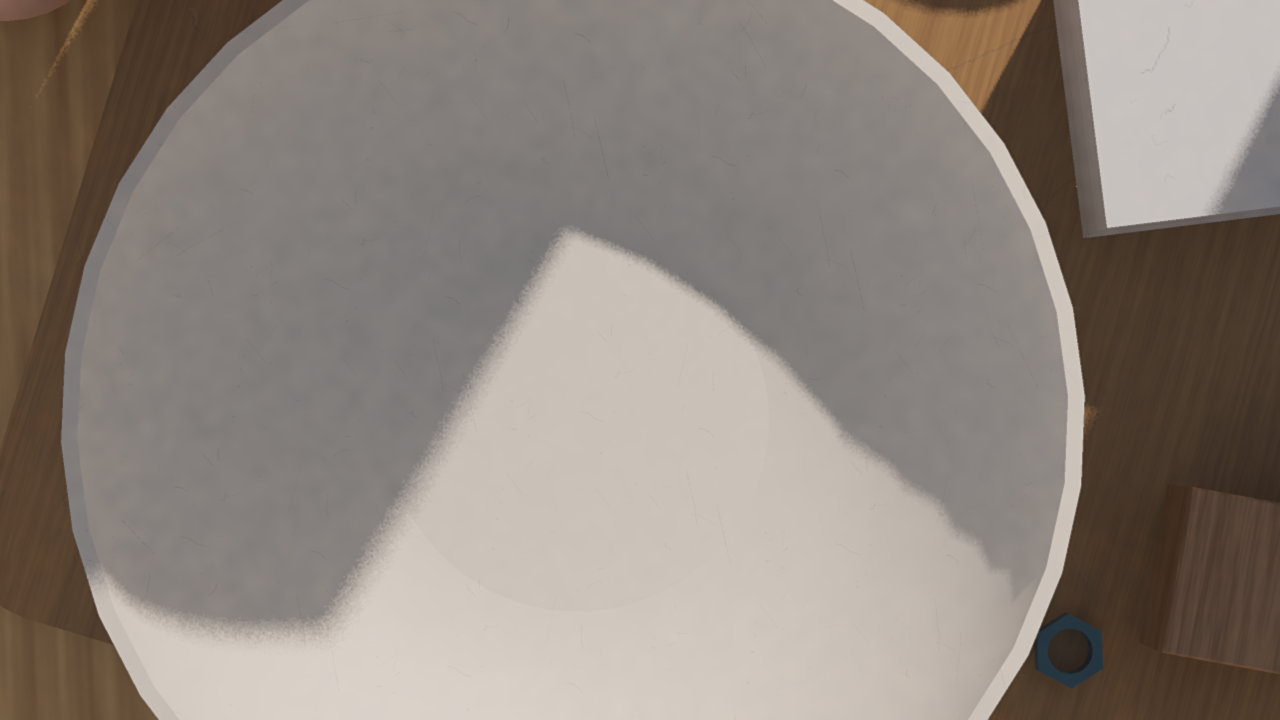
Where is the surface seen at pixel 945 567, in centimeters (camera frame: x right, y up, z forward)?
(5.9, -4.0, 68.7)

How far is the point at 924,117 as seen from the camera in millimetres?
673

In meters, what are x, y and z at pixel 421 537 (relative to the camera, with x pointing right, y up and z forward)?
(-0.043, -0.035, 0.706)

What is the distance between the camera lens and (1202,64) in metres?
0.676

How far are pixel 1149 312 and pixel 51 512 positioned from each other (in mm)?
223

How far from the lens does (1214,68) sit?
0.676m

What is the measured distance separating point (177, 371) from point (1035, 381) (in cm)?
16.5

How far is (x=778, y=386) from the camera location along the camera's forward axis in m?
0.707

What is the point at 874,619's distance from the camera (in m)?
0.693

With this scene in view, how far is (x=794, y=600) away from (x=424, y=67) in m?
0.128

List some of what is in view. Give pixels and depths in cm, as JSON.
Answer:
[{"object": "bowl", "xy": [572, 373], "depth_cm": 70.7}]

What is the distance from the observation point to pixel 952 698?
66.9 centimetres

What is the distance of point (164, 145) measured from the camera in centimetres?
65.8

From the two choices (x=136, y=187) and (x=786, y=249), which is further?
(x=786, y=249)

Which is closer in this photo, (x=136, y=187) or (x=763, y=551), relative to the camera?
(x=136, y=187)

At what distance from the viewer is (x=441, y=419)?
70.7 centimetres

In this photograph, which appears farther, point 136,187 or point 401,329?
point 401,329
